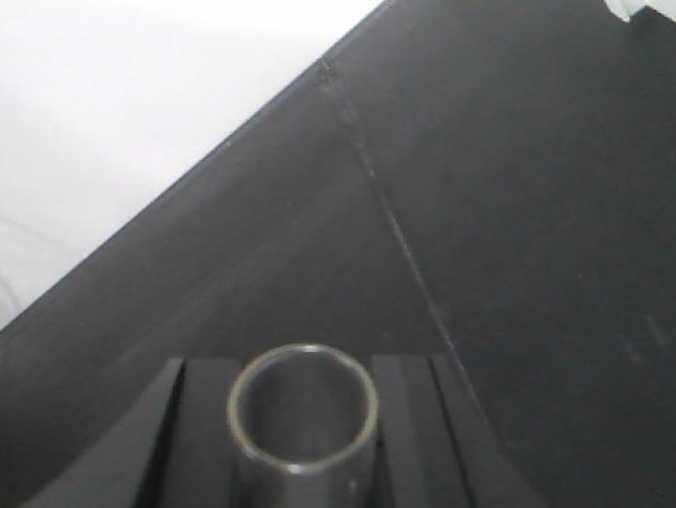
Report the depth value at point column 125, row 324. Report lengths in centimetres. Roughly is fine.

Close to 53 cm.

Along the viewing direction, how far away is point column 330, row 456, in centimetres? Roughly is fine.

Looks like 9 cm.

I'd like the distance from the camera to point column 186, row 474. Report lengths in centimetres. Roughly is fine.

9 cm or so.

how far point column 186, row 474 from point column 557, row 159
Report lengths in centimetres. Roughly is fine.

The distance is about 30 cm.

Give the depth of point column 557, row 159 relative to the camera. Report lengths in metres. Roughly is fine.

It's about 0.35 m away.

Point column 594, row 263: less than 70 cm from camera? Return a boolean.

true

